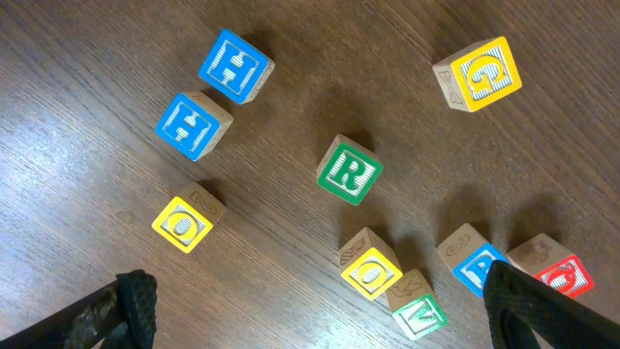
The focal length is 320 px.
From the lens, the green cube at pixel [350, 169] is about 18.7 centimetres away.
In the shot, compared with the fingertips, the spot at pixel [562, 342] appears lower.
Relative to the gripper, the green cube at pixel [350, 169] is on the right.
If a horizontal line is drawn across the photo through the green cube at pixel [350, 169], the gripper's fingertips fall below it.
